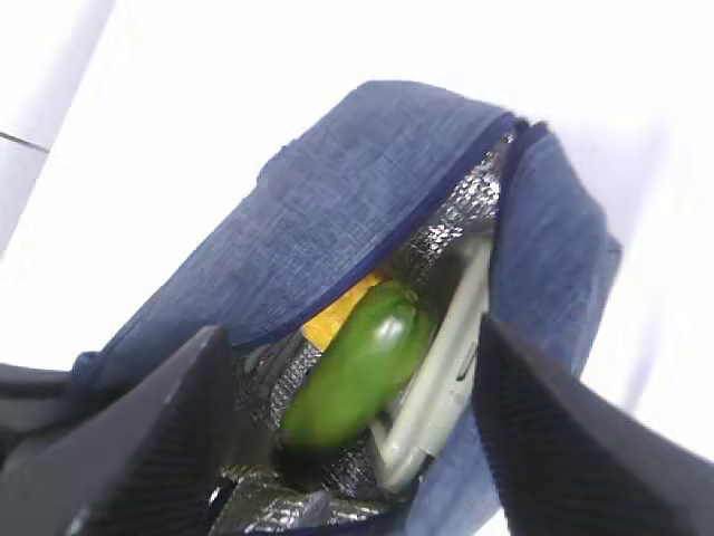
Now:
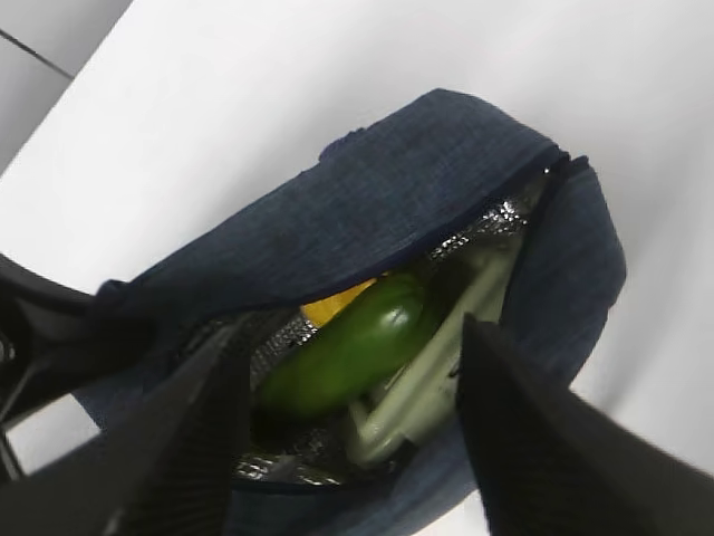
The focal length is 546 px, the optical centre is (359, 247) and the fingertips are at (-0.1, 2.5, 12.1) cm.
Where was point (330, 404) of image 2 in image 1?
[347, 429]
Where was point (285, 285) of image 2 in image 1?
[258, 319]
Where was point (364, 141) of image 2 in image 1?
[297, 153]
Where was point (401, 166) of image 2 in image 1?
[342, 170]
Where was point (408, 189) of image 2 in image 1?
[356, 192]
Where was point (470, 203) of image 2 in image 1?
[424, 193]
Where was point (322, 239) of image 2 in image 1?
[281, 263]
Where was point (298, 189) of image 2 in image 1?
[241, 217]
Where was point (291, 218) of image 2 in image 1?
[243, 249]
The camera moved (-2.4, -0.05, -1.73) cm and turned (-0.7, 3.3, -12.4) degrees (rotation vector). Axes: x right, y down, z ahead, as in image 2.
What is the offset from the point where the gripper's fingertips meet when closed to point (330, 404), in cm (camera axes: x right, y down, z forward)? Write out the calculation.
In image 1: (347, 429)
Lens distortion: small
With the camera's turn undone = (347, 429) rotated by (0.7, -3.3, 12.4) degrees = (278, 412)
Shift in x = 278 - 330 = -52 px
Pixels from centre = 278 - 359 = -81 px
Depth = (focal length · move right - pixels from centre · move ahead) / shift = (546 · (-2.4) - (-81) · (-1.73)) / (-52) = (-1310.4 - 140.13) / (-52) = -1450.53 / (-52) = 27.9 cm
Right of the camera = (x - centre x) · depth / focal length = (330 - 359) · 27.9 / 546 = -1.5 cm
Down from the camera = (y - centre y) · depth / focal length = (404 - 247) · 27.9 / 546 = 8.0 cm
From the fingertips = (right, down, depth) - fingertips = (-1.5, 8.0, 27.9) - (-0.1, 2.5, 12.1) = (-1.4, 5.5, 15.8) cm
Would closing now pinch that exact spot? no
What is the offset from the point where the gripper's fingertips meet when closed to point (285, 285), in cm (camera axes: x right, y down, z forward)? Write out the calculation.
In image 1: (258, 319)
Lens distortion: small
With the camera's turn undone = (258, 319) rotated by (0.7, -3.3, 12.4) degrees = (213, 286)
Shift in x = 213 - 285 = -72 px
Pixels from centre = 213 - 359 = -146 px
Depth = (focal length · move right - pixels from centre · move ahead) / shift = (546 · (-2.4) - (-146) · (-1.73)) / (-72) = (-1310.4 - 252.58) / (-72) = -1562.98 / (-72) = 21.7 cm
Right of the camera = (x - centre x) · depth / focal length = (285 - 359) · 21.7 / 546 = -2.9 cm
Down from the camera = (y - centre y) · depth / focal length = (285 - 247) · 21.7 / 546 = 1.5 cm
From the fingertips = (right, down, depth) - fingertips = (-2.9, 1.5, 21.7) - (-0.1, 2.5, 12.1) = (-2.8, -1.0, 9.6) cm
Would closing now pinch that exact spot? no
